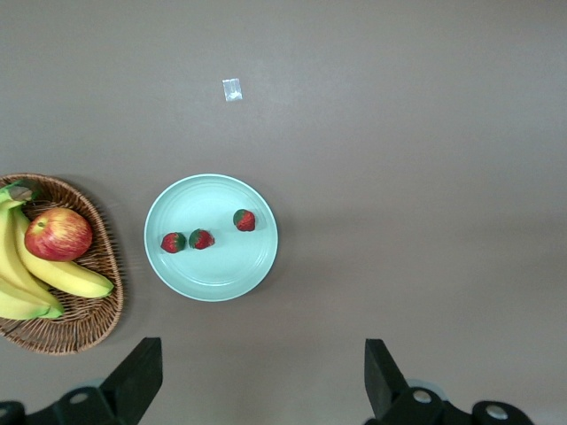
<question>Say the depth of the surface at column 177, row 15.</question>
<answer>Somewhere near 18.8 inches.</answer>
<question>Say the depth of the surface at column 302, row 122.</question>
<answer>Somewhere near 20.2 inches.</answer>
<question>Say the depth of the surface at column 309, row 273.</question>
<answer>Somewhere near 21.9 inches.</answer>
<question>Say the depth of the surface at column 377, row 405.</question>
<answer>Somewhere near 5.0 inches.</answer>
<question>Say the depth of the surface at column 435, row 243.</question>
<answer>Somewhere near 22.0 inches.</answer>
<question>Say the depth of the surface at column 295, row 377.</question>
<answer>Somewhere near 23.2 inches.</answer>
